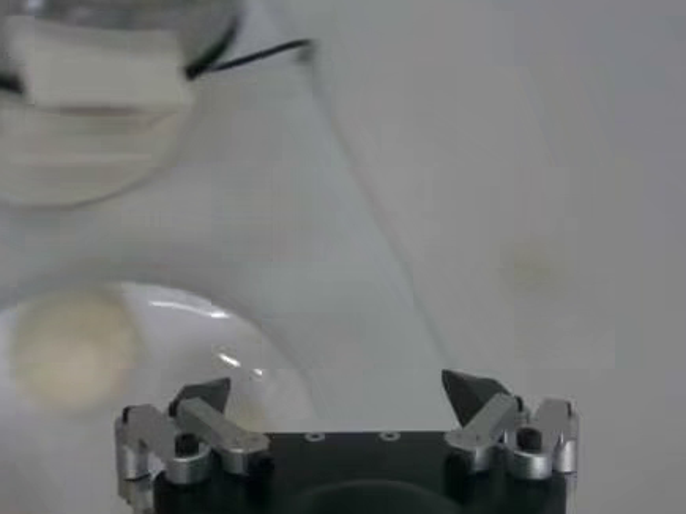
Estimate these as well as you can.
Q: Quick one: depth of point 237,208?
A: roughly 50.5 centimetres
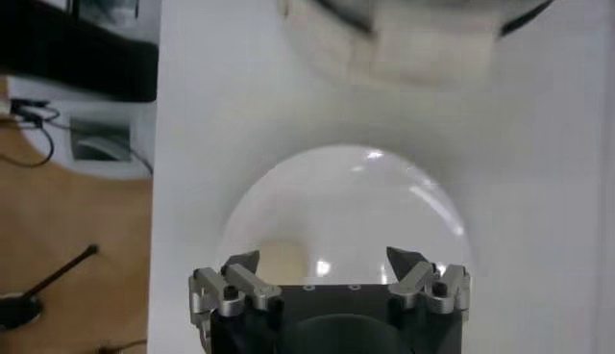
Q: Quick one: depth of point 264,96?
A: roughly 40.1 centimetres
